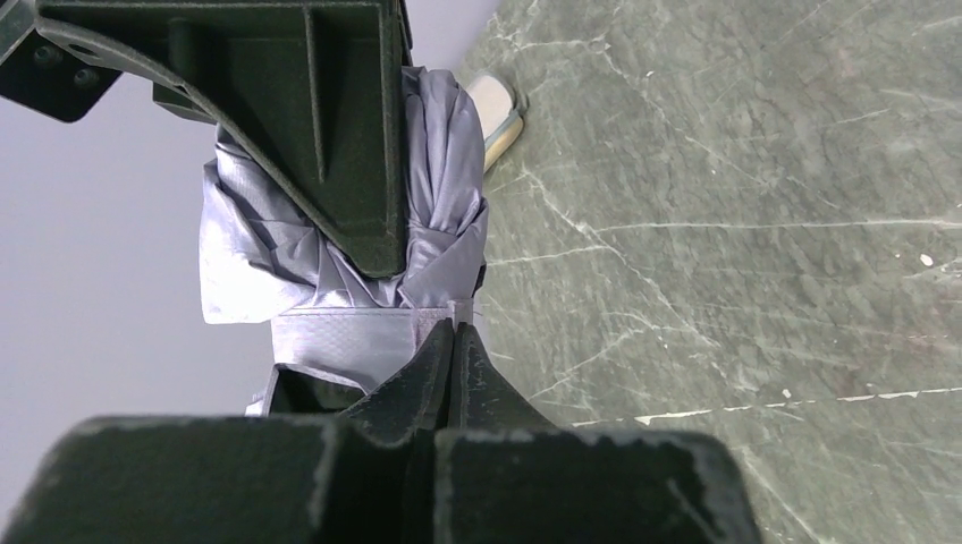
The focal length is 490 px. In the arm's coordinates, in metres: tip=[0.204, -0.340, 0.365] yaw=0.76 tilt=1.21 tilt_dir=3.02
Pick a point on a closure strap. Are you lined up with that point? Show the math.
Closure strap: at (342, 341)
Where the gripper would land if it went straight down: (918, 282)
Error right in the image ≈ -0.015 m
Error up in the image ≈ -0.002 m
Image right, in the arm's axes = (cos(yaw), sin(yaw)) = (cos(0.76), sin(0.76)) = (0.725, 0.689)
Image up, in the arm's axes = (-sin(yaw), cos(yaw)) = (-0.689, 0.725)
Move = error right * image right + error up * image up = -0.015 * (0.725, 0.689) + (-0.002) * (-0.689, 0.725) = (-0.009, -0.012) m
Goal = tip + move = (0.204, -0.340) + (-0.009, -0.012) = (0.195, -0.352) m
Length of the move = sqrt((-0.009)^2 + (-0.012)^2) = 0.015 m
Lined up (within 0.02 m)? 0.015 < 0.02, so yes
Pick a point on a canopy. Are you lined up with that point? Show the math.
Canopy: at (448, 170)
Where the gripper would land if it went straight down: (918, 282)
Error right in the image ≈ -0.012 m
Error up in the image ≈ 0.050 m
Image right, in the arm's axes = (cos(yaw), sin(yaw)) = (cos(0.76), sin(0.76)) = (0.725, 0.689)
Image up, in the arm's axes = (-sin(yaw), cos(yaw)) = (-0.689, 0.725)
Move = error right * image right + error up * image up = -0.012 * (0.725, 0.689) + 0.050 * (-0.689, 0.725) = (-0.043, 0.028) m
Goal = tip + move = (0.204, -0.340) + (-0.043, 0.028) = (0.161, -0.312) m
Length of the move = sqrt((-0.043)^2 + 0.028^2) = 0.051 m
Lined up (within 0.02 m)? 0.051 >= 0.02, so no
